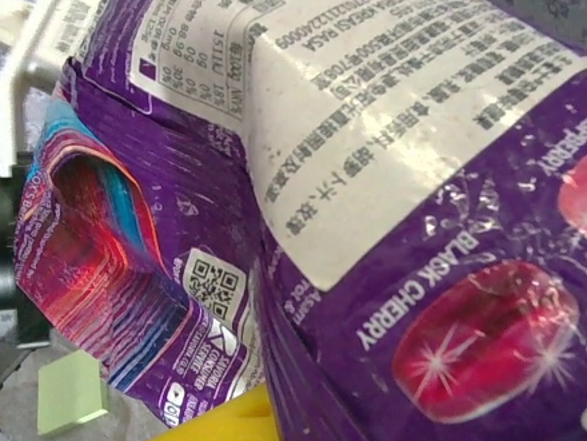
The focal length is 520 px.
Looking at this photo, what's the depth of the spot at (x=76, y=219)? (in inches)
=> 4.4
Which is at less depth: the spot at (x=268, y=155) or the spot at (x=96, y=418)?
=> spot at (x=268, y=155)
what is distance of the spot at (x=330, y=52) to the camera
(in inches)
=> 2.5
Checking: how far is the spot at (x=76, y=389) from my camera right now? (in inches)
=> 21.9
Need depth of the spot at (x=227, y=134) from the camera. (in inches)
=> 3.0
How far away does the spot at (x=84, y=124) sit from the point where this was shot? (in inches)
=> 4.0
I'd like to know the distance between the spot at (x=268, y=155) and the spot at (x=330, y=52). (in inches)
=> 0.6
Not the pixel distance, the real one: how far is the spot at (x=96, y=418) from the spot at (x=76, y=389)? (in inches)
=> 1.5
